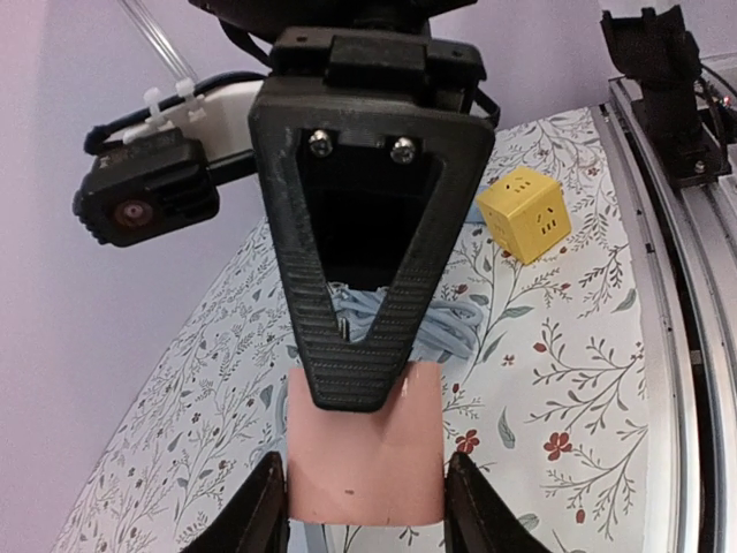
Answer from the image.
**Question:** Is point (600,375) more than 500 millimeters from where the picture was taken? Write 1 for yes and 0 for no.
**Answer:** 0

**Question:** If you measured from the camera, would point (184,331) or point (401,139) be closer?
**Answer:** point (401,139)

**Question:** Need depth of point (282,243) from the camera. (in mm)
**Answer:** 88 millimeters

**Question:** Identify the one closer to the camera: point (407,493) or point (222,244).
**Answer:** point (407,493)

